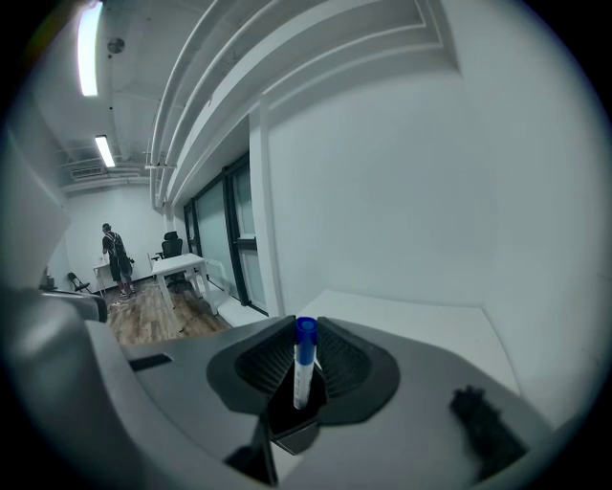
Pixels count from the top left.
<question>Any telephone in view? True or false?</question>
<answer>false</answer>
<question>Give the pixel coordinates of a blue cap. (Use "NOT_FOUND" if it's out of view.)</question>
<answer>x=303, y=365</answer>
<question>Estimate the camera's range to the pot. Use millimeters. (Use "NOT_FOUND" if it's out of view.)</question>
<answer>NOT_FOUND</answer>
